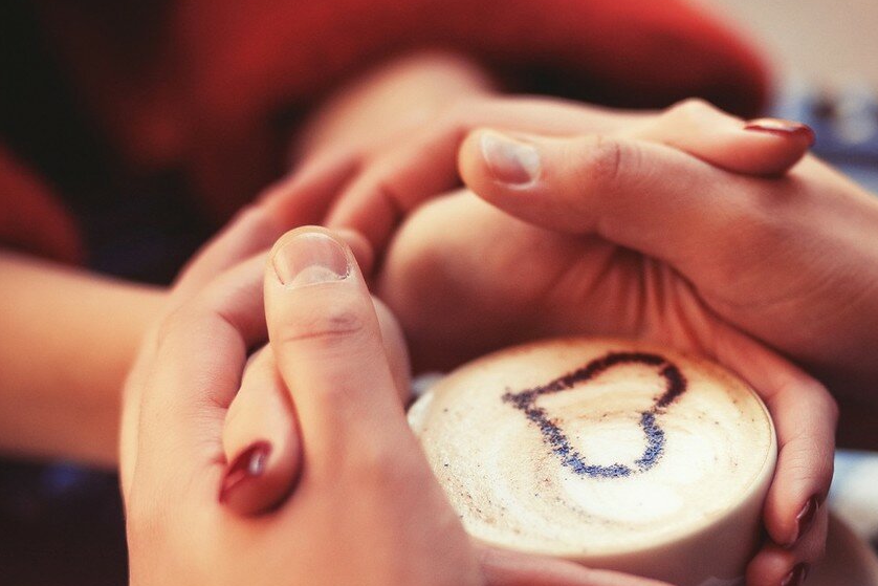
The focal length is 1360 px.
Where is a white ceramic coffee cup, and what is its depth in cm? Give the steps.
Location: (596, 459)
Endpoints: (411, 408), (763, 499)
Span in pixels = sqrt((763 - 411)^2 + (499 - 408)^2) = 364 px
Physical span ≈ 9.8 cm
Depth = focal length * physical span / span in pixels = 1360 * 9.8 / 364 = 36.6 cm
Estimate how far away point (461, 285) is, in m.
0.449
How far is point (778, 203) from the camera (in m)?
0.405
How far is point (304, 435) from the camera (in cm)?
31.6
